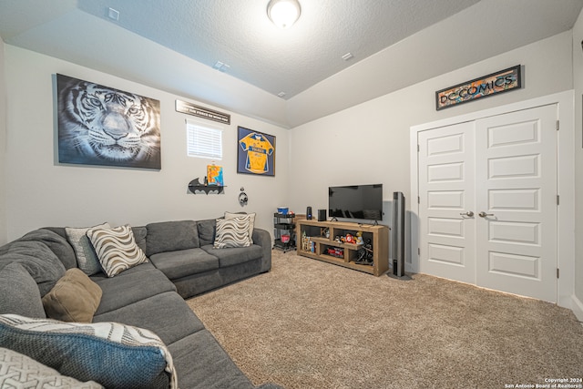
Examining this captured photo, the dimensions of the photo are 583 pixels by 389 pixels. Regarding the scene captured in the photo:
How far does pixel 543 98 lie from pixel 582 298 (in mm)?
1985

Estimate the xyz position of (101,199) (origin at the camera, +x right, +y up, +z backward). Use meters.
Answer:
(-2.43, -0.07, -2.56)

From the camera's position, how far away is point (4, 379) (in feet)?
1.23

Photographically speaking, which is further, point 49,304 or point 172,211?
point 172,211

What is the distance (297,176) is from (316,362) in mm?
3635

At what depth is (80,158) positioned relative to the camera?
7.80 ft

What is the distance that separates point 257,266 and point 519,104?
3718 mm

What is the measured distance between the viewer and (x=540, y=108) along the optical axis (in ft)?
7.05

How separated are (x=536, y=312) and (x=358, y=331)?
5.85ft

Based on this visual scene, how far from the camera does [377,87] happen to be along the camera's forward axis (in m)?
3.17

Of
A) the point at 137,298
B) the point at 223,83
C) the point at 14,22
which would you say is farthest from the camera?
the point at 223,83

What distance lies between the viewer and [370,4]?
6.49 ft

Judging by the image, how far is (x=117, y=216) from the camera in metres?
2.66

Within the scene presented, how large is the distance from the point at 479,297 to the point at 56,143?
16.7 feet

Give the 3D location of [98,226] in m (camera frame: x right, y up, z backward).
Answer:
(-2.12, -0.35, -2.20)

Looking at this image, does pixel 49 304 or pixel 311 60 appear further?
pixel 311 60

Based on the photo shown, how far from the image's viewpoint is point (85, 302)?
1.20m

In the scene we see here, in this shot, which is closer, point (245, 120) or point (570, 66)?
point (570, 66)

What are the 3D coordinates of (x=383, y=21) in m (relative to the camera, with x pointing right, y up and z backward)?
(1.01, 1.88, -2.17)

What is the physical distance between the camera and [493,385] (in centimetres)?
121

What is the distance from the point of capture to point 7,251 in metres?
1.32

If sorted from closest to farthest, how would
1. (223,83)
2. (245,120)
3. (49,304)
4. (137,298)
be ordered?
(49,304)
(137,298)
(223,83)
(245,120)

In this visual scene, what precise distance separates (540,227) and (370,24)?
9.46 ft
